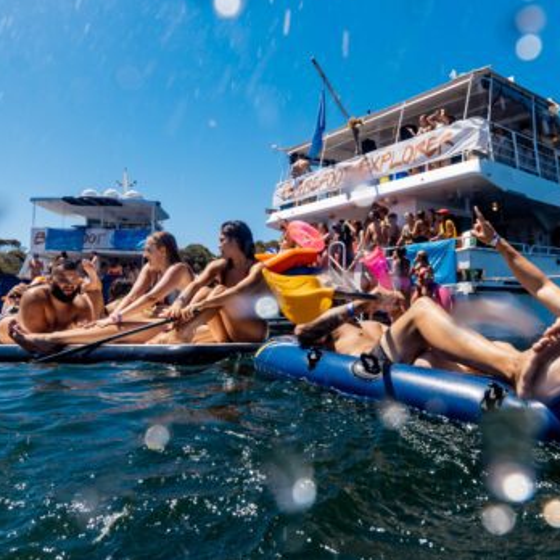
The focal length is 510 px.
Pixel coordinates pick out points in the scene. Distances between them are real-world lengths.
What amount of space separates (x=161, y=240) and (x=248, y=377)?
263cm

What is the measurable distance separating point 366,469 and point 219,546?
0.95 m

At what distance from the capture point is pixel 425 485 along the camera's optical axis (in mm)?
2260

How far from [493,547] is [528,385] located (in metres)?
1.40

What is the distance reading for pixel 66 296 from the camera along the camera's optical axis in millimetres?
6625

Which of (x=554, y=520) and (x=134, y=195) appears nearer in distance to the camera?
(x=554, y=520)

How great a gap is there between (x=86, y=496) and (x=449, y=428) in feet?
7.11

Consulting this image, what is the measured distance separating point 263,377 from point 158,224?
75.5ft

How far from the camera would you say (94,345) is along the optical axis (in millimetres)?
5901

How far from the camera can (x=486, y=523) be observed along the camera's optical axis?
73.4 inches

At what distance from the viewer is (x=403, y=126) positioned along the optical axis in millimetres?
16977

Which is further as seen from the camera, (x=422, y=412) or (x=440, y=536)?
(x=422, y=412)

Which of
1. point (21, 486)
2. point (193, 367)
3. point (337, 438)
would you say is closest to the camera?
point (21, 486)

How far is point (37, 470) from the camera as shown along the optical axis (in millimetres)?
2543

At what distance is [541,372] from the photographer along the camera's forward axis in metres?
2.81

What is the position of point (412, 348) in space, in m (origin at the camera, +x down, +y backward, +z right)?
(0.56, -4.02, 1.10)

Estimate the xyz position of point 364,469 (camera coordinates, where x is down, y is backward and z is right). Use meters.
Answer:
(0.94, -2.46, 0.43)

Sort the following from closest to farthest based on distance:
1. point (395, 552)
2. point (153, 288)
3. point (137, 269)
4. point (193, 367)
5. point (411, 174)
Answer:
point (395, 552), point (193, 367), point (153, 288), point (411, 174), point (137, 269)

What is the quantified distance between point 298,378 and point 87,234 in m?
21.4

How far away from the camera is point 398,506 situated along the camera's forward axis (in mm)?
2029

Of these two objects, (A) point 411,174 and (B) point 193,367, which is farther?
(A) point 411,174

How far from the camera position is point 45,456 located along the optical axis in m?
2.77

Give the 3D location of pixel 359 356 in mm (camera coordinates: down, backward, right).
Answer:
(625, -4058, 668)
